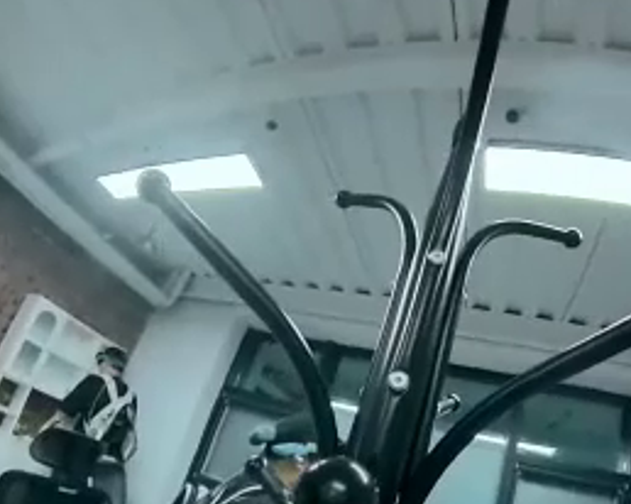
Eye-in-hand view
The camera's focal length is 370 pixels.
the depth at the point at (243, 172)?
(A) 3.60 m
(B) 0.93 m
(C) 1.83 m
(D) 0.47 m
C
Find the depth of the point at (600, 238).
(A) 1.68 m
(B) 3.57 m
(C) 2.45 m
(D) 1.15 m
A
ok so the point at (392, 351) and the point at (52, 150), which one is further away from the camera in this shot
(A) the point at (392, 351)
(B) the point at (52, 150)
B
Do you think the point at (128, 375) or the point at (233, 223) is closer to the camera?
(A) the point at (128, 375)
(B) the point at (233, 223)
B
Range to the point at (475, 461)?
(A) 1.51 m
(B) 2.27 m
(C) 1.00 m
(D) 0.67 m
B
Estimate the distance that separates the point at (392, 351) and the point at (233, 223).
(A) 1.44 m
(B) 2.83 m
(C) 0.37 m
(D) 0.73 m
B
